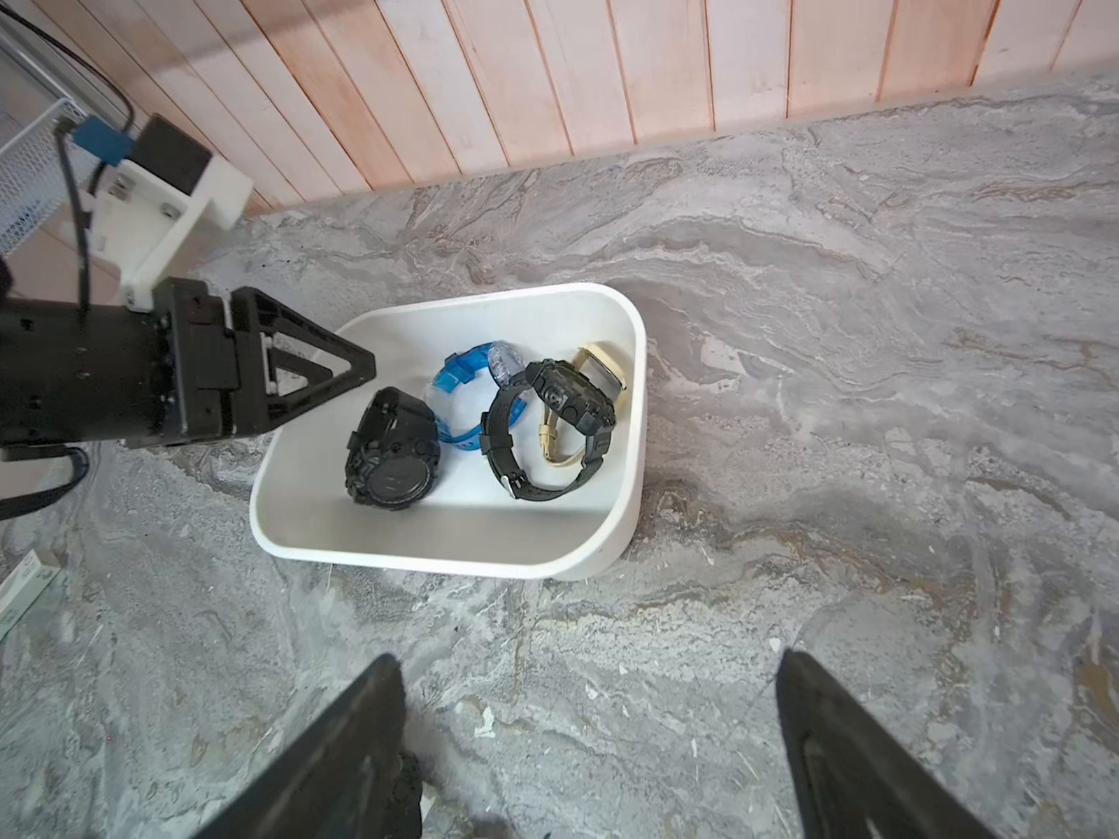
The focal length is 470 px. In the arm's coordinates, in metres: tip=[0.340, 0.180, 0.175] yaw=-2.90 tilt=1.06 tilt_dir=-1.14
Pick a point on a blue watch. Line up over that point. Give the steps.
Blue watch: pixel (454, 379)
Going straight down, the gripper lands at: (704, 712)
Gap right in the picture ≈ -0.156 m
Gap up in the picture ≈ 0.197 m
Picture right, in the arm's axes = (cos(yaw), sin(yaw)) = (cos(-2.90), sin(-2.90)) = (-0.971, -0.239)
Picture up, in the arm's axes = (-sin(yaw), cos(yaw)) = (0.239, -0.971)
Move = gap right * picture right + gap up * picture up = -0.156 * (-0.971, -0.239) + 0.197 * (0.239, -0.971) = (0.199, -0.154) m
New position = tip + move = (0.340, 0.180) + (0.199, -0.154) = (0.539, 0.026) m
Distance to move = sqrt(0.199^2 + (-0.154)^2) = 0.252 m
Lined up before moving (within 0.02 m)? 0.252 >= 0.02, so no
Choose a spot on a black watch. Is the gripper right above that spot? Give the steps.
Black watch: pixel (393, 459)
Going straight down, the gripper lands at: (704, 712)
Gap right in the picture ≈ -0.169 m
Gap up in the picture ≈ 0.124 m
Picture right, in the arm's axes = (cos(yaw), sin(yaw)) = (cos(-2.90), sin(-2.90)) = (-0.971, -0.239)
Picture up, in the arm's axes = (-sin(yaw), cos(yaw)) = (0.239, -0.971)
Move = gap right * picture right + gap up * picture up = -0.169 * (-0.971, -0.239) + 0.124 * (0.239, -0.971) = (0.194, -0.080) m
New position = tip + move = (0.340, 0.180) + (0.194, -0.080) = (0.534, 0.100) m
Distance to move = sqrt(0.194^2 + (-0.080)^2) = 0.210 m
Lined up (within 0.02 m)? 0.210 >= 0.02, so no
